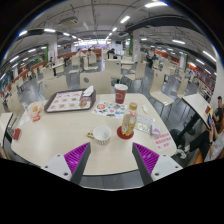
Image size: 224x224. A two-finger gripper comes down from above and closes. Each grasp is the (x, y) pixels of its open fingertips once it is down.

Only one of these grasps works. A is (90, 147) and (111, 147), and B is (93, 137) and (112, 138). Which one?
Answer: B

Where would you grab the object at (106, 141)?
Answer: [[93, 138], [112, 137]]

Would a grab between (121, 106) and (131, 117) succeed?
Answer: No

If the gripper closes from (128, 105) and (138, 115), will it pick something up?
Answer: Yes

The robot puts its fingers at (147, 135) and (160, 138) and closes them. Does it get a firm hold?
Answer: No

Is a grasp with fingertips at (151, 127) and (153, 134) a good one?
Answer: No

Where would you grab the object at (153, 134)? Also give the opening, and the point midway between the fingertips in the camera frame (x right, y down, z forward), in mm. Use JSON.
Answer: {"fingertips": [[150, 124], [153, 137]], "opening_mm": 90, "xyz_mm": [221, 106, 446]}

